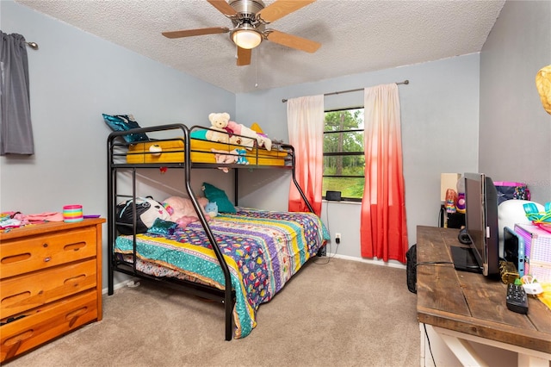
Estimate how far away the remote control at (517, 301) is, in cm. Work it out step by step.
Edges: (517, 284), (517, 313)
True span across the view ≈ 8.5 cm
Apparent span = 313 - 284 = 29 px
Focal length ≈ 260 px
Distance from the camera = focal length × true span / apparent span = 260 × 8.5 / 29 = 76.2 cm
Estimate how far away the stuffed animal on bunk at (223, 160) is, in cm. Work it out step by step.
Edges: (214, 156), (238, 156)
True span across the view ≈ 22.4 cm
Apparent span = 238 - 214 = 24 px
Distance from the camera = focal length × true span / apparent span = 260 × 22.4 / 24 = 242.7 cm
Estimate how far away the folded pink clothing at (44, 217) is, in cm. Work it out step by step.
Edges: (25, 218), (63, 216)
True span across the view ≈ 26.7 cm
Apparent span = √((63 - 25)² + (218 - 216)²) = 38 px
Distance from the camera = focal length × true span / apparent span = 260 × 26.7 / 38 = 182.7 cm
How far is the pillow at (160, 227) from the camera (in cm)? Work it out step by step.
Edges: (146, 232), (177, 224)
True span across the view ≈ 28.7 cm
Apparent span = √((177 - 146)² + (232 - 224)²) = 32 px
Distance from the camera = focal length × true span / apparent span = 260 × 28.7 / 32 = 233.2 cm
